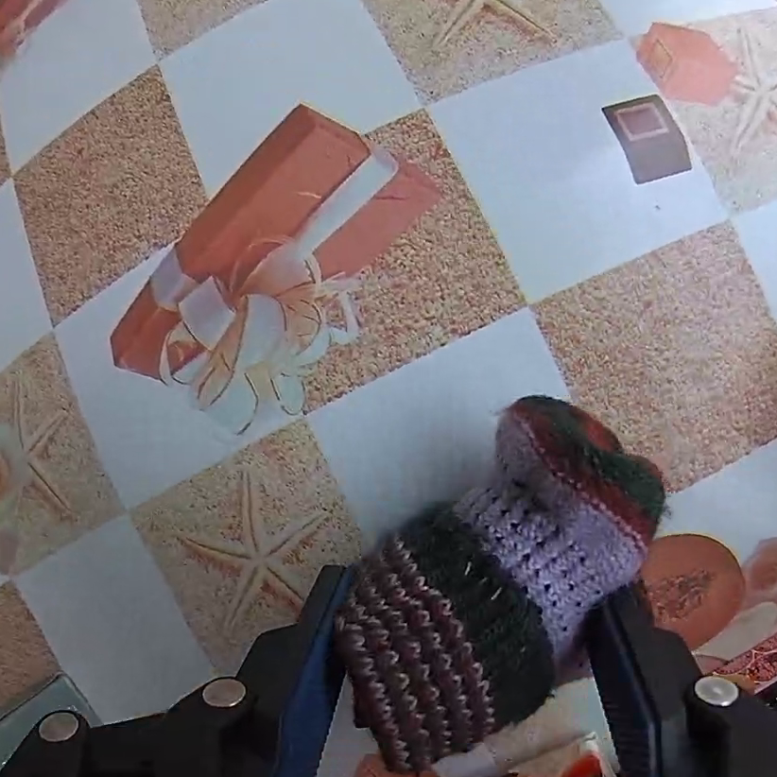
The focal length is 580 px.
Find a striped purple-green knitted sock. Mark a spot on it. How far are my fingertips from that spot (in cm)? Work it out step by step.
Where the fingertips would meet: pixel (466, 586), depth ≈ 13.1 cm
Striped purple-green knitted sock: pixel (483, 595), depth ≈ 9.5 cm
Ahead = object depth - fingertip depth = 9.5 - 13.1 = -3.6 cm
Right of the fingertips ≈ 0.3 cm
Down from the fingertips ≈ -0.8 cm
Distance = sqrt(ahead^2 + right^2 + down^2) = sqrt((-3.6)^2 + 0.3^2 + (-0.8)^2) = 3.7 cm
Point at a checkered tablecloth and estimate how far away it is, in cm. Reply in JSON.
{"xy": [294, 103], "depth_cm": 14.0}
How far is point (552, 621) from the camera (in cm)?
9.7
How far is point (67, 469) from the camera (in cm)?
15.1
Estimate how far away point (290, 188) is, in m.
0.143
